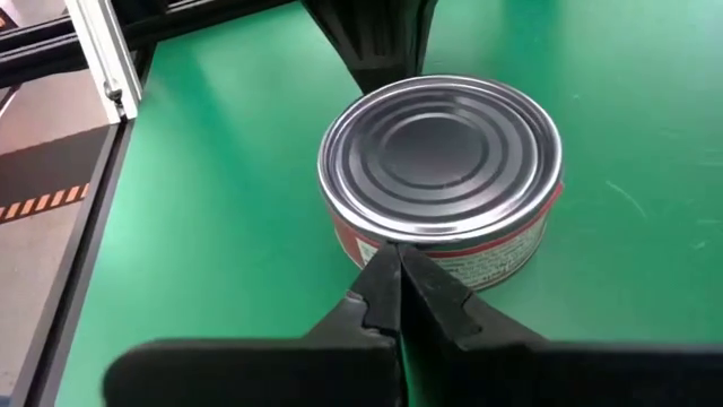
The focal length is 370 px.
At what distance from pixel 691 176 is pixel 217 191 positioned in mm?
219

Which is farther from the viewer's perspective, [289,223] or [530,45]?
[530,45]

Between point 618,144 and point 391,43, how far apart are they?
114mm

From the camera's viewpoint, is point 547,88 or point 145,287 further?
point 547,88

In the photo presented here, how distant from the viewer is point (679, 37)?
208 mm

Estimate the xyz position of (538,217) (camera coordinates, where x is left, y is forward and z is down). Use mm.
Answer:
(-55, 114, 4)

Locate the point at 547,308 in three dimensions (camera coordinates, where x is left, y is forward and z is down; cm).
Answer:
(-6.5, 12.8, 3.6)

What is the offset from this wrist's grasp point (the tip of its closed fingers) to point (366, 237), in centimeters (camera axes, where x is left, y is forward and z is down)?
(0.9, 0.6, -0.8)

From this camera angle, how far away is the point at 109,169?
9.12 inches

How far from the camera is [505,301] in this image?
5.20 inches

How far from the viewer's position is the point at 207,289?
161 mm

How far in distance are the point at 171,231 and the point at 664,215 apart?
21.9 cm

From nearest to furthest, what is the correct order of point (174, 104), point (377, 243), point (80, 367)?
point (377, 243) → point (80, 367) → point (174, 104)

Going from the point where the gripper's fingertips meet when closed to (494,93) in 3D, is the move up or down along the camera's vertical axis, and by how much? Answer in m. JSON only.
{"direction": "up", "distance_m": 0.059}

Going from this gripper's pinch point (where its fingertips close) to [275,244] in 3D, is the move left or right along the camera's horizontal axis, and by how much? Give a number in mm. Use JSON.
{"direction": "left", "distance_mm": 50}

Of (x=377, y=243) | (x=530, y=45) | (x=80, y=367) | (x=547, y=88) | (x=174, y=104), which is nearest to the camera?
(x=377, y=243)

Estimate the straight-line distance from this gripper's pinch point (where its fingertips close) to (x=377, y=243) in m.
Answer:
0.010

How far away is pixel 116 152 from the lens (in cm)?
24.2

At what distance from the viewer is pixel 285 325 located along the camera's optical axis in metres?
0.143

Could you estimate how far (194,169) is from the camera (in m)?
0.216

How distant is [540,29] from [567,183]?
0.136 metres

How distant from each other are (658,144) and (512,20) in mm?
138

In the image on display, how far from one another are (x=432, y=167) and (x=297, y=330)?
79mm

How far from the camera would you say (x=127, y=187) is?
21.8 cm

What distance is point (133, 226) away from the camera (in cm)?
19.5

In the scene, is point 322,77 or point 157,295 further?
point 322,77

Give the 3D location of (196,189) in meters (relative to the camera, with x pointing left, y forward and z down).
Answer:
(0.091, 0.205, -0.008)
